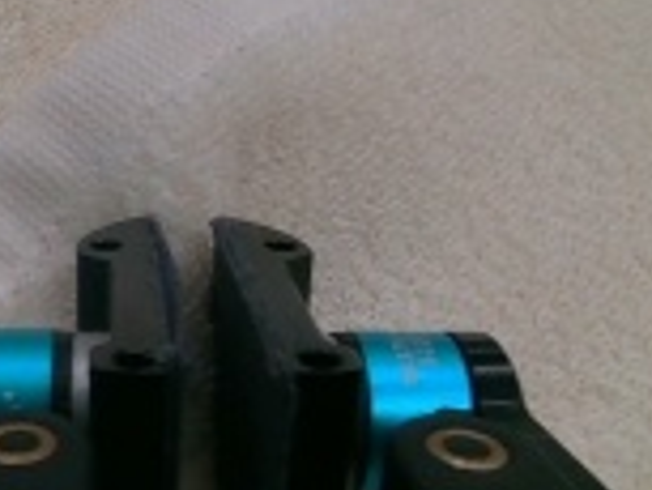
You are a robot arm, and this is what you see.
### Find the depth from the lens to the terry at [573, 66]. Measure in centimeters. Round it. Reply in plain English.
The z-distance from the camera to the terry at [573, 66] is 17 cm.

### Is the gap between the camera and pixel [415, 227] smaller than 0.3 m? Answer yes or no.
yes

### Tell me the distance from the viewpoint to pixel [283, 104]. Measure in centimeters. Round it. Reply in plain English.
The depth of pixel [283, 104] is 13 cm.

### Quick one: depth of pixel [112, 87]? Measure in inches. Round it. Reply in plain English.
The depth of pixel [112, 87] is 4 in.

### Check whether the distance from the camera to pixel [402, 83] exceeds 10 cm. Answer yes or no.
yes

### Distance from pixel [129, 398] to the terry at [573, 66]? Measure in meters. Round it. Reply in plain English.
Straight-line distance, the terry at [573, 66] to pixel [129, 398]: 0.11 m.

